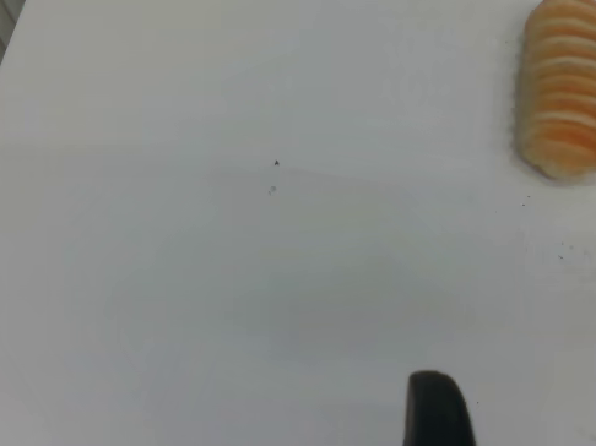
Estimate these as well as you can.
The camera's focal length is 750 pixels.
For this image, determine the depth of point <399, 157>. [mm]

It's about 511 mm away.

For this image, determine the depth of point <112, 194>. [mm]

It's about 504 mm away.

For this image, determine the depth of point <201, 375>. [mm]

It's about 438 mm away.

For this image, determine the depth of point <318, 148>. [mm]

It's about 516 mm away.

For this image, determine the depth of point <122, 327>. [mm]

It's about 455 mm away.

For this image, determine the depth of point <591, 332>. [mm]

It's about 442 mm away.

